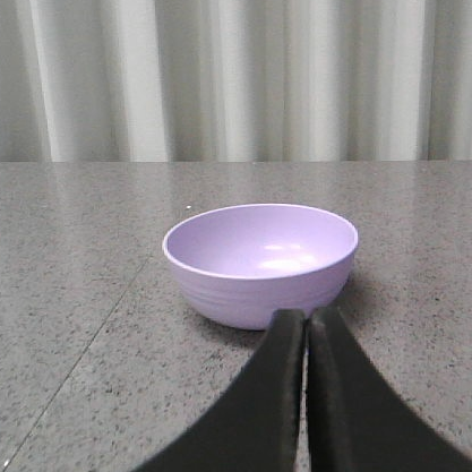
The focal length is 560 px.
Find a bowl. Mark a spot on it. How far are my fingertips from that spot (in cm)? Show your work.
Where the fingertips would meet: at (308, 349), depth ≈ 12.0 cm
Bowl: at (247, 262), depth ≈ 43.3 cm
Ahead = object depth − fingertip depth = 43.3 − 12.0 = 31.3 cm
Right of the fingertips ≈ -4.7 cm
Down from the fingertips ≈ 1.0 cm
Total distance = √(ahead² + right² + down²) = √(31.3² + (-4.7)² + 1.0²) = 31.7 cm
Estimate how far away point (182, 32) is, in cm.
78.1
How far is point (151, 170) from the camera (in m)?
0.763
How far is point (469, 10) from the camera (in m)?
0.780
